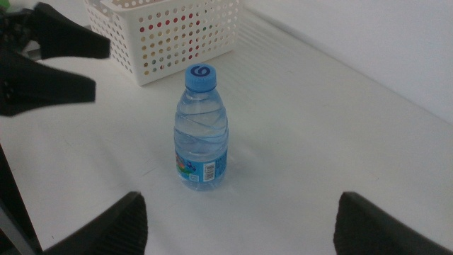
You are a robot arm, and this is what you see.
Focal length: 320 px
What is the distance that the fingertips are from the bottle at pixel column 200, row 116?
Approx. 215 millimeters

